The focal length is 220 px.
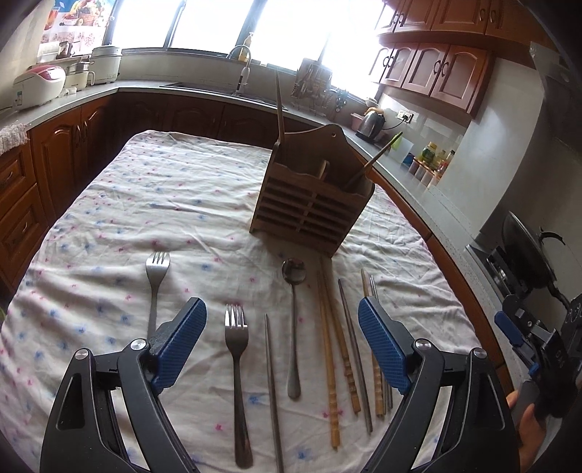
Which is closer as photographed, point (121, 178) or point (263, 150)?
point (121, 178)

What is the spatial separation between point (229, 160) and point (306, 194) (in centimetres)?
29.0

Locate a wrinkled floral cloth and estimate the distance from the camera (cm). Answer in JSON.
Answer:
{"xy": [145, 204], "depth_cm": 30.4}

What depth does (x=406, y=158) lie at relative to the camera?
4.085ft

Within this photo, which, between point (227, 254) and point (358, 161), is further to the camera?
point (358, 161)

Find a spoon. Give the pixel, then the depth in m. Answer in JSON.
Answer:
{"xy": [294, 309], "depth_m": 0.261}

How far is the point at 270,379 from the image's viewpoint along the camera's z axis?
18.6cm

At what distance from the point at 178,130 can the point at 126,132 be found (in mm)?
370

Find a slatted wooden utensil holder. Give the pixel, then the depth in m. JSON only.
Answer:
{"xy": [313, 204], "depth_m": 0.305}

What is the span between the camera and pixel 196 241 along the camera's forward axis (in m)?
0.288

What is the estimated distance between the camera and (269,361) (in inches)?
7.92

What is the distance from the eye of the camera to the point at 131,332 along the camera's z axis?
6.68 inches

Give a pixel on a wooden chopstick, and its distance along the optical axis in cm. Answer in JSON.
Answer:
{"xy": [280, 109], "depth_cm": 26.0}

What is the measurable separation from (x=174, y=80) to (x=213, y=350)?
192.2cm

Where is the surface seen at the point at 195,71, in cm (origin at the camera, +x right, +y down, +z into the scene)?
(-65.3, -129.7, 129.8)

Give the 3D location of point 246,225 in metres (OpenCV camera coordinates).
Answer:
(-0.052, -0.021, 0.351)

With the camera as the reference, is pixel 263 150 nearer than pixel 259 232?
No

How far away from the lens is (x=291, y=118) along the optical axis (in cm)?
115.7

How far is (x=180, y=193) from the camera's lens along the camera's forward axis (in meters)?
0.356

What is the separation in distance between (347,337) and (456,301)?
13.28 inches

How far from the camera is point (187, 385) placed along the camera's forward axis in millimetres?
156
